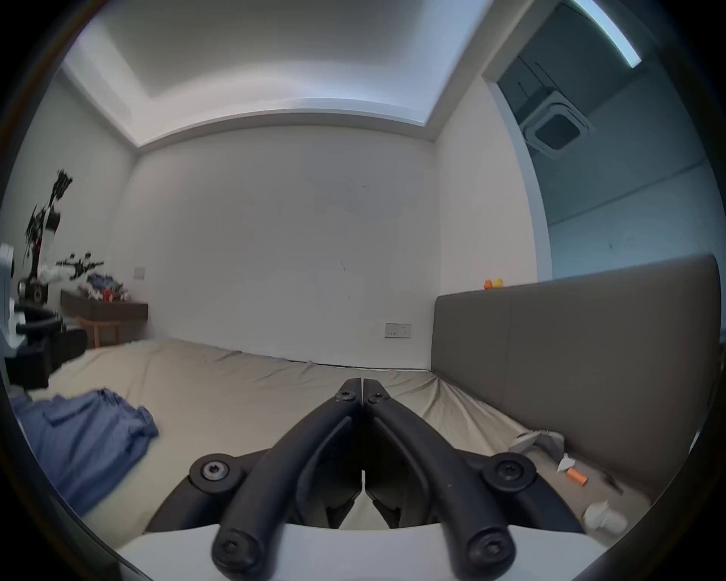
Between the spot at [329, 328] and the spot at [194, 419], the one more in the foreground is the spot at [194, 419].
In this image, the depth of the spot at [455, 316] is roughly 111cm.
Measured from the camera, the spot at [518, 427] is 50cm away.
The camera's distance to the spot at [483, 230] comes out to 97cm.
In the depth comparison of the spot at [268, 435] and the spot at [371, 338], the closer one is the spot at [268, 435].
